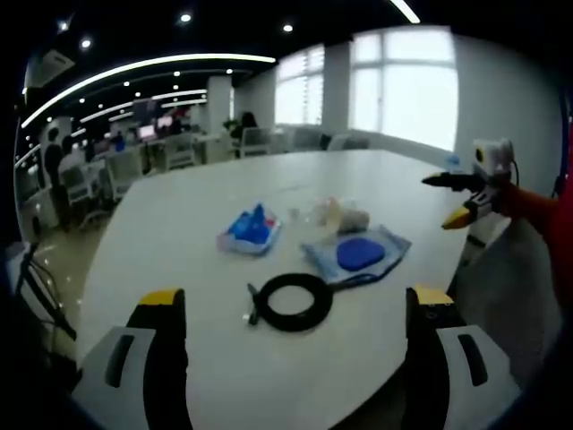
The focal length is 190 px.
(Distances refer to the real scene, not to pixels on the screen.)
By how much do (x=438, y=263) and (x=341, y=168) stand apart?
0.75 metres

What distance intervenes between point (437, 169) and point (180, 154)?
3.39m

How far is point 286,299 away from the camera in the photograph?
10.19 inches

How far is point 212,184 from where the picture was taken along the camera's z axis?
2.345 ft

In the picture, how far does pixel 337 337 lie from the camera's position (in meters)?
0.20

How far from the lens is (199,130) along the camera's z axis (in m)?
5.12

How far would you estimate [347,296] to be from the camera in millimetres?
265

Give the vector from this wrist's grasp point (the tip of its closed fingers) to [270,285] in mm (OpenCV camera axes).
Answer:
(-34, 64, 151)

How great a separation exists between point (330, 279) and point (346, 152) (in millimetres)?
1427

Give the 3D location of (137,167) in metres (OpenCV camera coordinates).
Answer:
(-2.878, -0.782, 2.538)

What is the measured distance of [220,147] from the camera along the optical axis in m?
2.88

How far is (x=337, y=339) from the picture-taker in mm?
198

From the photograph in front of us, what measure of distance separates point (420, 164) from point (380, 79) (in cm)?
167.6

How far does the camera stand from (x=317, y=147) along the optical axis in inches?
111.21

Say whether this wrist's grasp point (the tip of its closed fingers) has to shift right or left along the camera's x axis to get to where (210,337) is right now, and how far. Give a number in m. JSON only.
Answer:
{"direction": "left", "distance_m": 0.106}

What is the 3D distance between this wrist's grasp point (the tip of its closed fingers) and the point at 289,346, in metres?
0.13

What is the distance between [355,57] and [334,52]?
51.9 cm

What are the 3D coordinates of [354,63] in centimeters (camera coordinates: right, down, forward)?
(97.9, -242.2, 232.0)

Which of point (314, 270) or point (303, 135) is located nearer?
point (314, 270)

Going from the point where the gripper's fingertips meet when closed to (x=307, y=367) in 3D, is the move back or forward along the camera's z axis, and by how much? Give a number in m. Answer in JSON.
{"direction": "forward", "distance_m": 0.039}

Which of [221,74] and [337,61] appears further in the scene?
[221,74]

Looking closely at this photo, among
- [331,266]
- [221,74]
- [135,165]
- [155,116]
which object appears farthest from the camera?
[221,74]

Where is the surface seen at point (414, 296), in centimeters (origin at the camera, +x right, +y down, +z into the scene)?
(6.8, 4.8, 8.3)

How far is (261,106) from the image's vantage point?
4.81m

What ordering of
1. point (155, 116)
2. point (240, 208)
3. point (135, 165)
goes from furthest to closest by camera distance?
point (135, 165) → point (155, 116) → point (240, 208)

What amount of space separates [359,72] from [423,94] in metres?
1.15
